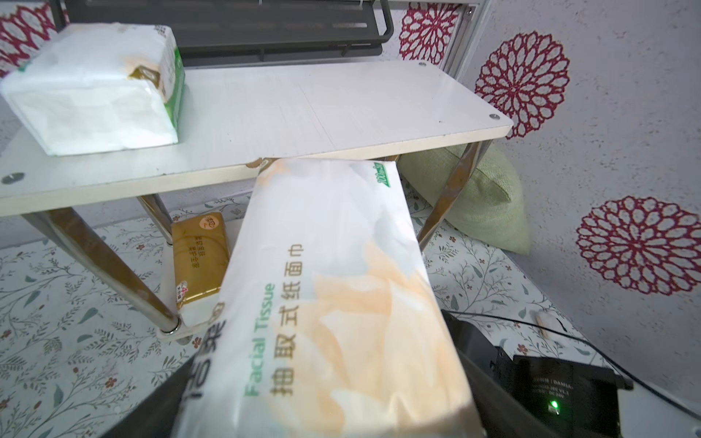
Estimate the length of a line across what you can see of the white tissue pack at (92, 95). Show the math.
True size: about 10.9 cm
Edges: (87, 23), (97, 152)
Size in pixels = sqrt((97 - 87)^2 + (152 - 23)^2) = 129 px
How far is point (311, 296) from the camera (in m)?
0.073
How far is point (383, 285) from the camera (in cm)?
7.7
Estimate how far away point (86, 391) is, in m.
0.372
